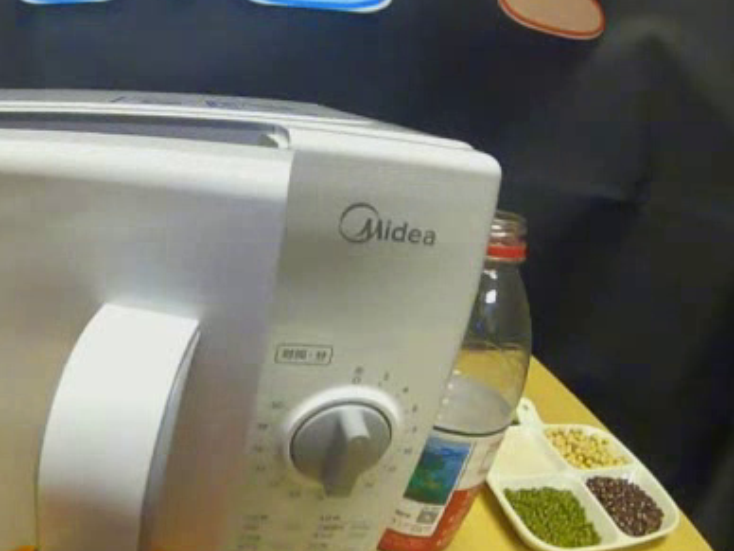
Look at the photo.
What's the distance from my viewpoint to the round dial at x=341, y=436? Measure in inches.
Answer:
8.0 in.
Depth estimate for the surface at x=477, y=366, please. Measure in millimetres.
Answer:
252 mm.
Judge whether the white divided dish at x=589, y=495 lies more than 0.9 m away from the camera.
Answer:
No.
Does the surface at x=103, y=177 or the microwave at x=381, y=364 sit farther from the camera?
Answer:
The microwave at x=381, y=364.
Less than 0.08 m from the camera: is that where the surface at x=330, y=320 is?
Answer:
No.
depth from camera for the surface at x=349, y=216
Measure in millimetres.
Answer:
179 mm.
